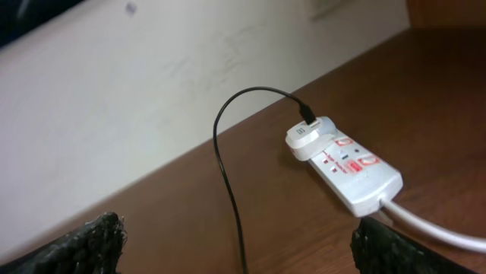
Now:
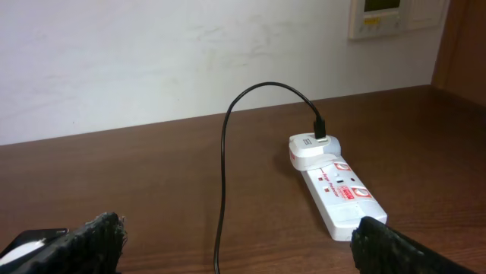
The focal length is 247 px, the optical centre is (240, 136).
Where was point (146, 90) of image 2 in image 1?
[144, 138]
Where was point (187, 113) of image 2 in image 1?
[190, 145]
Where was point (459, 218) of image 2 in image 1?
[476, 149]
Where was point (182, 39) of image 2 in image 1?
[158, 80]
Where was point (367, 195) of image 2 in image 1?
[375, 160]
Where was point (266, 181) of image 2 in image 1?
[278, 182]
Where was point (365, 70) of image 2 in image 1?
[339, 39]
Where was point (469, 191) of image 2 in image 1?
[479, 118]
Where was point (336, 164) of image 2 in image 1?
[337, 141]
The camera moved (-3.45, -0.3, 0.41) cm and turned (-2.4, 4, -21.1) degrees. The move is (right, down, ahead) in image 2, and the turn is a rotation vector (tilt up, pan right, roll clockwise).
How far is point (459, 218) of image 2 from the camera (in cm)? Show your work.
Same point in image 1: (476, 149)
Lens distortion: small
Without the rotation = (476, 149) rotated by (2.4, -4, 21.1) degrees = (427, 214)
Disparity in x = 427 - 459 = -32 px
Pixels from centre = 427 - 240 = 187 px
Depth = (focal length * move right - pixels from centre * move ahead) / disparity = (247 * (-3.45) - 187 * 0.41) / (-32) = (-852.15 - 76.67) / (-32) = -928.82 / (-32) = 29.0 cm
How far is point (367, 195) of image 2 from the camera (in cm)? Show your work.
Same point in image 1: (375, 160)
Lens distortion: small
Without the rotation = (375, 160) rotated by (2.4, -4, 21.1) degrees = (338, 191)
Disparity in x = 338 - 367 = -29 px
Pixels from centre = 338 - 240 = 98 px
Depth = (focal length * move right - pixels from centre * move ahead) / disparity = (247 * (-3.45) - 98 * 0.41) / (-29) = (-852.15 - 40.18) / (-29) = -892.33 / (-29) = 30.8 cm
